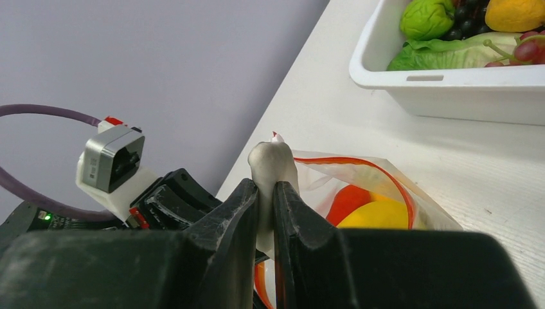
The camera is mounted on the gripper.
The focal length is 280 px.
Operator: which one is more distant point x=541, y=133 or point x=340, y=147
Robot: point x=340, y=147
Operator: the depth at point x=188, y=24 in millimeters? Number only.
Robot: 580
Operator: I want the one farther from the camera, point x=256, y=103 or point x=445, y=126.
Robot: point x=256, y=103
